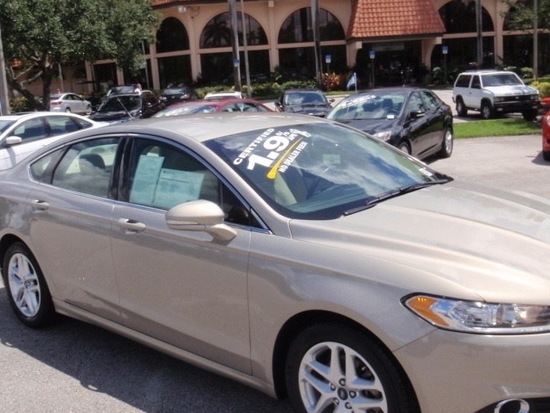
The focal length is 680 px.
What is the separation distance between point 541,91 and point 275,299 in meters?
23.2

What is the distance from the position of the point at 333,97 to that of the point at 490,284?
37.5 m

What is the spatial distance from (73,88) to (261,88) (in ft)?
58.4

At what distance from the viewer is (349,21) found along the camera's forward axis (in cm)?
4629

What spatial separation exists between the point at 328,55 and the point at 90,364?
41791 millimetres

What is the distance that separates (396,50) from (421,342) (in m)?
45.8

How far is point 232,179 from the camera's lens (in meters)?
3.75

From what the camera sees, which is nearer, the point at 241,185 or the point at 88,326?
the point at 241,185

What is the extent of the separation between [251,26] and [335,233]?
1786 inches

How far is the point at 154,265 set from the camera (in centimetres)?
400

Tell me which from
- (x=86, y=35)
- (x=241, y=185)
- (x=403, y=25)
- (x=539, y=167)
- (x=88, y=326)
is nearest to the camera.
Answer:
(x=241, y=185)

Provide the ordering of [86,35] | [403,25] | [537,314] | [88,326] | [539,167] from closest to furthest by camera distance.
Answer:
[537,314] < [88,326] < [539,167] < [86,35] < [403,25]

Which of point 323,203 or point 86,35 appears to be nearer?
point 323,203

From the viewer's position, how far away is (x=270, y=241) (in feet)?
11.3

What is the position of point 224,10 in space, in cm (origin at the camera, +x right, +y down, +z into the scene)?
(-341, -1330, 4597)

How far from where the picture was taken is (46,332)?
533cm

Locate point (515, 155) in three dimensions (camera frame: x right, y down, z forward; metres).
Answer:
(5.01, -1.07, 13.86)

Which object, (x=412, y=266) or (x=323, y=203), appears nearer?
(x=412, y=266)

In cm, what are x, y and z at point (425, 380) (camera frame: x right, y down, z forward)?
(64, 74, 287)

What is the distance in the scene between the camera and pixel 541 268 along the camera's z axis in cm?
303

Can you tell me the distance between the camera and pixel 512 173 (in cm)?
1143

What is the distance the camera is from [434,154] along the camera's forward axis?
1378cm

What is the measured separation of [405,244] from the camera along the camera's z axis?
317cm
